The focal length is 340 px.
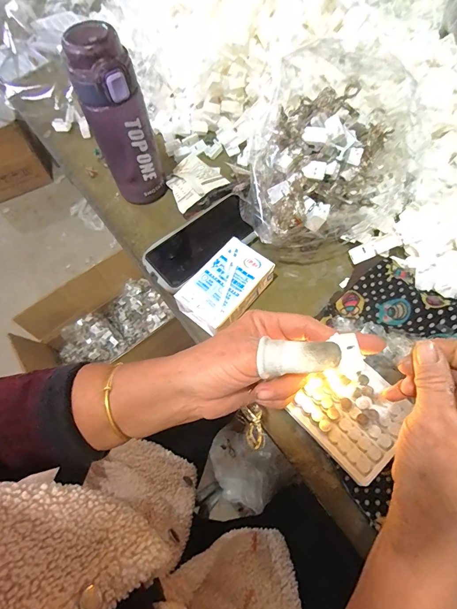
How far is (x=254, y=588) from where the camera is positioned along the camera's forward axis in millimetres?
400

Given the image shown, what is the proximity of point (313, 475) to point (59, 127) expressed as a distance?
65.0cm

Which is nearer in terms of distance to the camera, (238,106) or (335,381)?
(335,381)

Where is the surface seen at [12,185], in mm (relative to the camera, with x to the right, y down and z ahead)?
(-896, -494, 1406)

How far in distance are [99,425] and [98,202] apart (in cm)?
35.9

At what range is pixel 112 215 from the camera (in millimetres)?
494

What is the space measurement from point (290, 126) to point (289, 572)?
1.799 feet

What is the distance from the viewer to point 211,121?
21.36 inches

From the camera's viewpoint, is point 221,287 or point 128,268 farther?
point 128,268

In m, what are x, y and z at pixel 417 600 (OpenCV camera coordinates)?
(0.113, 0.177, 0.202)

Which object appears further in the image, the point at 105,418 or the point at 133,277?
the point at 133,277

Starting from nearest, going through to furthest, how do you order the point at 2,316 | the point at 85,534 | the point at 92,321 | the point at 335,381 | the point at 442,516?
1. the point at 442,516
2. the point at 85,534
3. the point at 335,381
4. the point at 92,321
5. the point at 2,316

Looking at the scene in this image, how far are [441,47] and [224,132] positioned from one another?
31.7 cm

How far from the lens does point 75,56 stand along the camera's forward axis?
33.4 centimetres

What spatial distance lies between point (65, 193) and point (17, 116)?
31.3cm

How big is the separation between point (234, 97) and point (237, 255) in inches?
11.70

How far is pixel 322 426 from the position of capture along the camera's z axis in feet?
1.096

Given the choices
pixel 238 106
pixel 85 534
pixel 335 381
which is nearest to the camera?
pixel 85 534

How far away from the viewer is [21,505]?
214 mm

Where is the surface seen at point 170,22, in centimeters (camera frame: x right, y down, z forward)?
(-9.7, -47.3, 56.7)

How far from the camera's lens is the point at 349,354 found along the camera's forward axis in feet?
0.781

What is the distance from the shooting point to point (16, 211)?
1448mm

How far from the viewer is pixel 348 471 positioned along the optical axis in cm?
32.5
